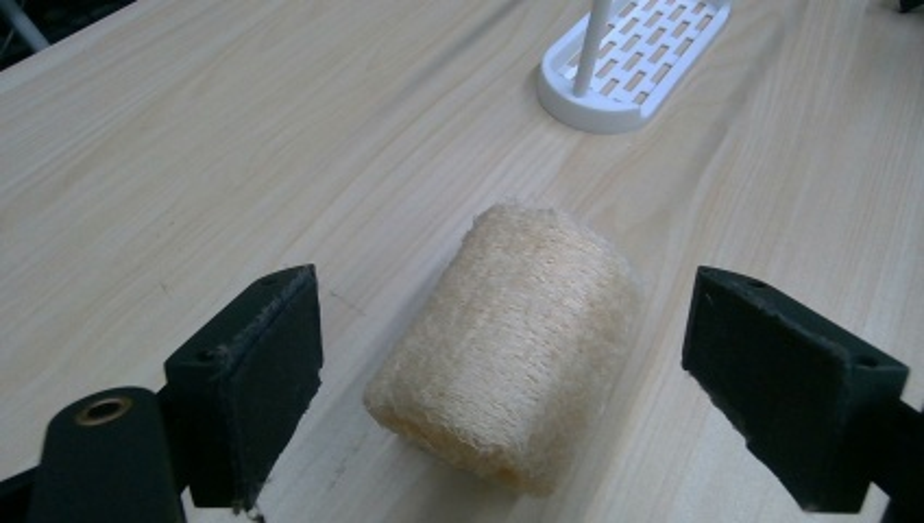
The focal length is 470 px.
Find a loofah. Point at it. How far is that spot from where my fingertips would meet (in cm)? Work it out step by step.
Where the fingertips would meet: pixel (502, 293), depth ≈ 11.4 cm
Loofah: pixel (489, 386), depth ≈ 11.7 cm
Ahead = object depth − fingertip depth = 11.7 − 11.4 = 0.3 cm
Right of the fingertips ≈ -0.3 cm
Down from the fingertips ≈ 2.4 cm
Total distance = √(ahead² + right² + down²) = √(0.3² + (-0.3)² + 2.4²) = 2.4 cm
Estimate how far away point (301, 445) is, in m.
0.167
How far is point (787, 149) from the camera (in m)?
0.244
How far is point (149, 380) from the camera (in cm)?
18.0
